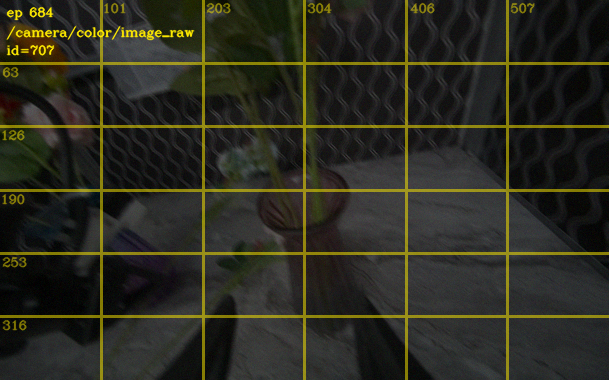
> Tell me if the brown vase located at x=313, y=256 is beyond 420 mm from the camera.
no
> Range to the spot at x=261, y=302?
371 mm
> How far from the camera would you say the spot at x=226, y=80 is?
190 mm
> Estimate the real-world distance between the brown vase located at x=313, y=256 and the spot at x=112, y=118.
772 mm
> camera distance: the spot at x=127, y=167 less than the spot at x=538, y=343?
no
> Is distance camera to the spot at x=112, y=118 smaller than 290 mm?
no
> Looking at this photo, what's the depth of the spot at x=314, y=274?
241 mm
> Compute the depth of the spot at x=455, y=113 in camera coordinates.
575 mm
